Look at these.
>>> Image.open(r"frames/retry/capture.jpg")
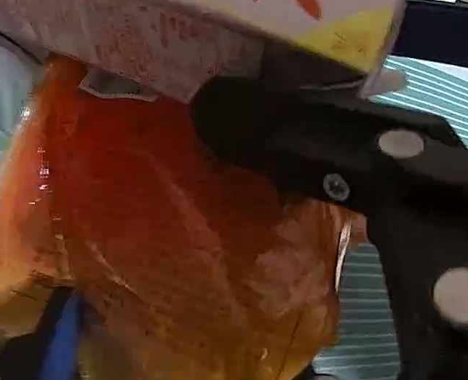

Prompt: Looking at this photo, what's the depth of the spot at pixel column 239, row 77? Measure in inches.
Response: 3.4 inches

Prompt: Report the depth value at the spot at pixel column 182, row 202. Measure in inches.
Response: 4.1 inches

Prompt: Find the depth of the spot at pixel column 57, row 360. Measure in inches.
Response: 3.3 inches

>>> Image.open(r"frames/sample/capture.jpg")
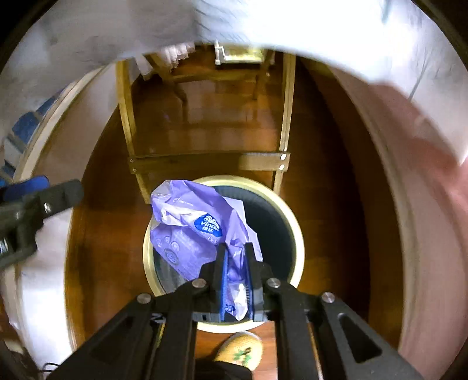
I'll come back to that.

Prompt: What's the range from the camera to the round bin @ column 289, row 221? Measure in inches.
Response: 9.9 inches

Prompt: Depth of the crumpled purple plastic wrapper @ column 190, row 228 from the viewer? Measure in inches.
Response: 4.8 inches

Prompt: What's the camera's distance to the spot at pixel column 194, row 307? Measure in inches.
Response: 2.5 inches

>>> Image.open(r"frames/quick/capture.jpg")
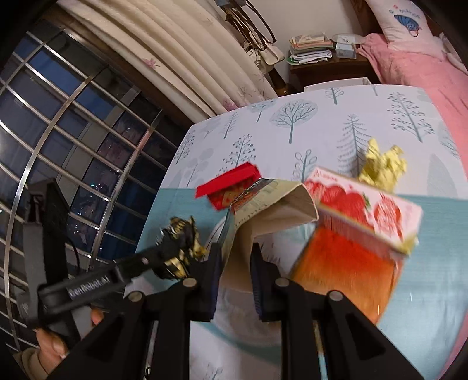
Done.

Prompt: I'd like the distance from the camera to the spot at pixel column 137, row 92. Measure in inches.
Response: 22.9 inches

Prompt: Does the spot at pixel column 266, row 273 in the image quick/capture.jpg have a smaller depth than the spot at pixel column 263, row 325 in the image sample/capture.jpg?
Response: Yes

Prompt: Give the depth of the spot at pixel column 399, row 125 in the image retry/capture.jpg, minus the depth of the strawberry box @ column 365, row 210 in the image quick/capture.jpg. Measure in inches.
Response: -2.4 inches

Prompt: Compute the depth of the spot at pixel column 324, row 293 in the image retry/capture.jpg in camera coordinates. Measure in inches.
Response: 3.9 inches

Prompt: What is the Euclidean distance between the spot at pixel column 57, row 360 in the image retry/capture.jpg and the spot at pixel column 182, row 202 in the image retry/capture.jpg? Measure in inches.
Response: 1.8 inches

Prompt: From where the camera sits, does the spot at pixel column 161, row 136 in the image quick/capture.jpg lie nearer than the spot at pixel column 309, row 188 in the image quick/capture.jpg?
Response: No

